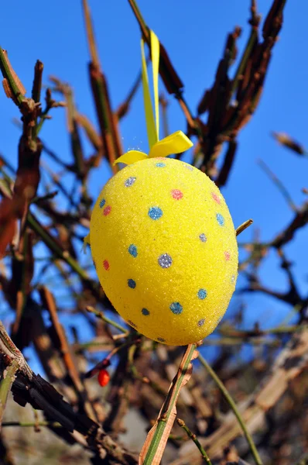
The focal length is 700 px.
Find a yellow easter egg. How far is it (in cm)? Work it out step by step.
Pixel: (165, 249)
Endpoints: (144, 160), (187, 342)
Apparent span = √((187 − 144)² + (342 − 160)²) = 187 px
Actual span ≈ 5.7 cm
Distance from the camera = focal length × actual span / apparent span = 700 × 5.7 / 187 = 21.3 cm
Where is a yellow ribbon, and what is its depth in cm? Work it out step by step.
Pixel: (152, 120)
Endpoints: (150, 30), (158, 156)
Apparent span = √((158 − 150)² + (156 − 30)²) = 126 px
Actual span ≈ 4.3 cm
Distance from the camera = focal length × actual span / apparent span = 700 × 4.3 / 126 = 23.9 cm
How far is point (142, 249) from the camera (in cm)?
20.8
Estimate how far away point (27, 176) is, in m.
0.268
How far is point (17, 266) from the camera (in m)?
0.304
